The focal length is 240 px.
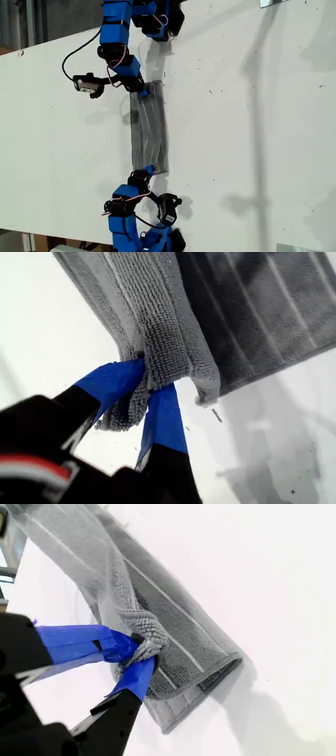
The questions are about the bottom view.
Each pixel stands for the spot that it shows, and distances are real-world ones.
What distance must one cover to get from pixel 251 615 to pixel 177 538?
114mm

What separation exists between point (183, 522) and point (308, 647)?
6.54 inches

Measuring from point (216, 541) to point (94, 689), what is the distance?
0.269 meters

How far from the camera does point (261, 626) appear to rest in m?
0.197

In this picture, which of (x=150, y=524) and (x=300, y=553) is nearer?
(x=300, y=553)

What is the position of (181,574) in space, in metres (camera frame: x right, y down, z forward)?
(0.012, -0.057, 0.244)

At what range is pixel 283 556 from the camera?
185 millimetres

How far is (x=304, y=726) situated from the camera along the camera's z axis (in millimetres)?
177

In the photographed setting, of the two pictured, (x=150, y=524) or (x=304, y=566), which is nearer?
(x=304, y=566)

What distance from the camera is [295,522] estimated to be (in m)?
0.179

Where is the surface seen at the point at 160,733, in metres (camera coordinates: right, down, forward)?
(-0.010, 0.117, 0.269)

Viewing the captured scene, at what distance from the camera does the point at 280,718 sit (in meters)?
0.187

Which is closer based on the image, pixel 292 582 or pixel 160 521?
pixel 292 582

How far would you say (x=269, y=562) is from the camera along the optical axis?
0.630 feet

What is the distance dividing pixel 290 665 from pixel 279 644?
0.018 meters

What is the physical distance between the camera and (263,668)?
0.197m

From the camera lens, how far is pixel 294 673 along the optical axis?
182 mm

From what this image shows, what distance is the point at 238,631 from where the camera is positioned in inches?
8.20

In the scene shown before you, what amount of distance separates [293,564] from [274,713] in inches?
4.61

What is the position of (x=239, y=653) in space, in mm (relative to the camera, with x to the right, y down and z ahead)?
(61, 21, 206)

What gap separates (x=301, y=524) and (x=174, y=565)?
4.69 inches
